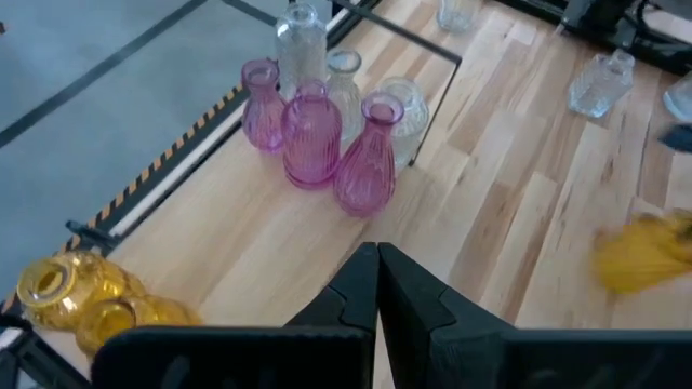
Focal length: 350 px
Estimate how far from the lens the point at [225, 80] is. around 65.4 in
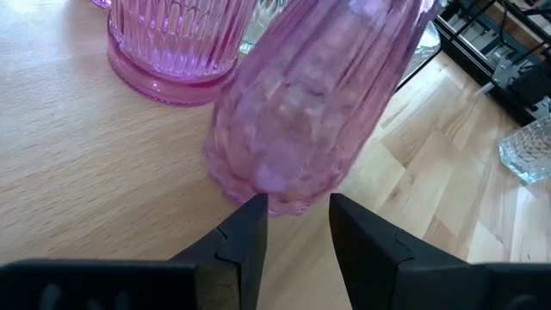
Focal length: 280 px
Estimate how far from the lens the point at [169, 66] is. around 4.9 in
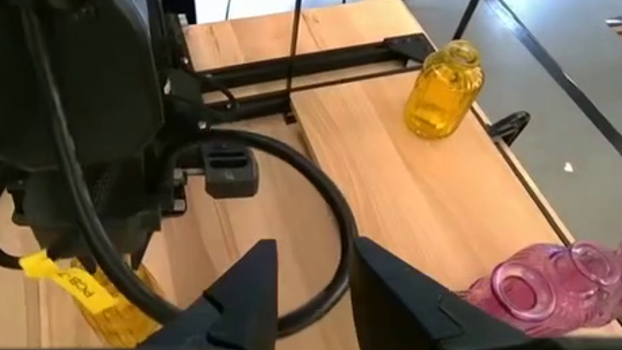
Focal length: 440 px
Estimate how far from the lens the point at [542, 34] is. around 82.5 in
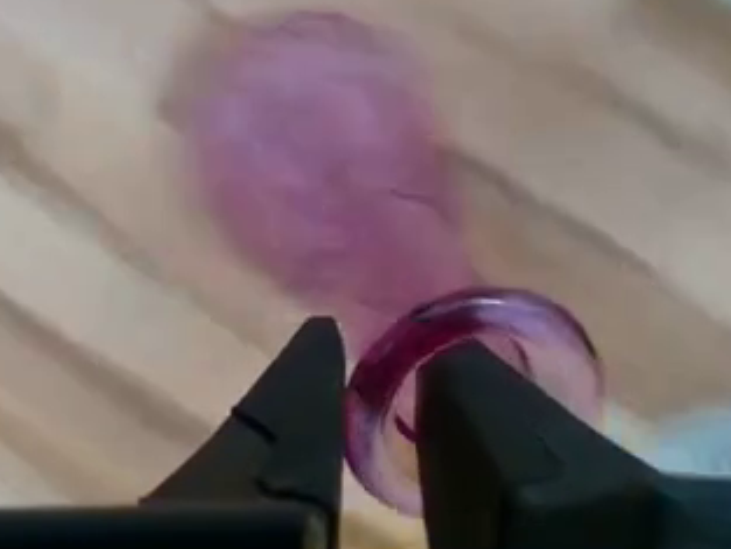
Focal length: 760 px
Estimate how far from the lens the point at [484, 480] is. around 2.9 in
